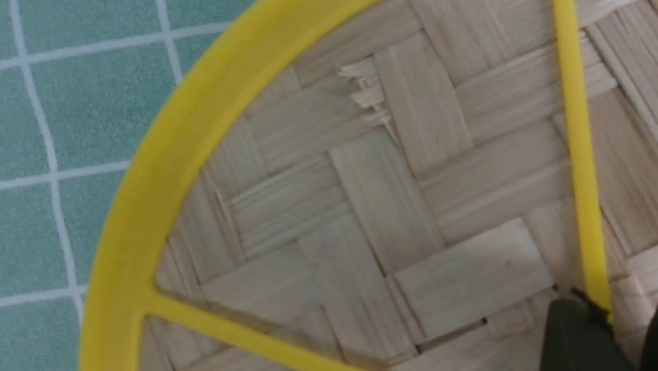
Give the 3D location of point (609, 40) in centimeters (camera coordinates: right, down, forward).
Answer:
(5.7, -2.9, 12.7)

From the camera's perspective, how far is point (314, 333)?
135mm

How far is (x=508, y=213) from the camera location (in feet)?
0.423

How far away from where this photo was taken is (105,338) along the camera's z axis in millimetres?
144

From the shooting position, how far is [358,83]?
13.5 cm

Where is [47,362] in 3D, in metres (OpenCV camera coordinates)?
(-0.098, 0.062, 0.232)

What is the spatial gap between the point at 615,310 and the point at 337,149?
0.066 m

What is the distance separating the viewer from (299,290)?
0.136m

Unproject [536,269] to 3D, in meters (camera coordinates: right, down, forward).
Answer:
(0.042, 0.017, 0.128)

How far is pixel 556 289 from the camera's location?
0.420 feet

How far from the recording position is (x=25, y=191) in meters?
0.228

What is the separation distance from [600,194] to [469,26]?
44mm

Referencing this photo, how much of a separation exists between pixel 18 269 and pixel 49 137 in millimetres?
47

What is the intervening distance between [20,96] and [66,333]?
0.083 meters

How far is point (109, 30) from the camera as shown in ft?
0.727

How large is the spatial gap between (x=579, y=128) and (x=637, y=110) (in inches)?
0.48

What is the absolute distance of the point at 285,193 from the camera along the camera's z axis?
137 mm

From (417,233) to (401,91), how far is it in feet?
0.097
